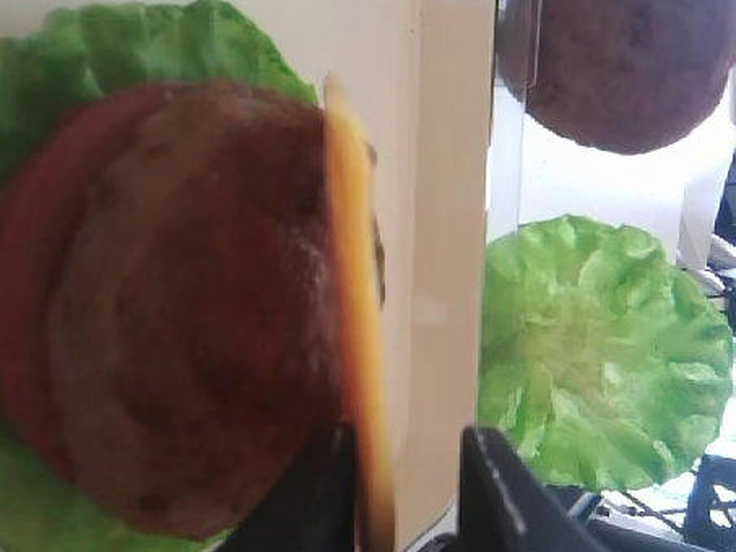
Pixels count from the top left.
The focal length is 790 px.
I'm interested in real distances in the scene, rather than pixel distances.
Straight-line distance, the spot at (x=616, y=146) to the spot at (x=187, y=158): 0.209 metres.
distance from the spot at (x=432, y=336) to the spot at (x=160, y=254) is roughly 0.173 metres
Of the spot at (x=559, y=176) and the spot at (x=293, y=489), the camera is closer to the spot at (x=293, y=489).
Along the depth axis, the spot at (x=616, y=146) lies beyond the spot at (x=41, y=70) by 0.164 metres.
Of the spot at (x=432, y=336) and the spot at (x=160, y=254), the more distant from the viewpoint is the spot at (x=432, y=336).
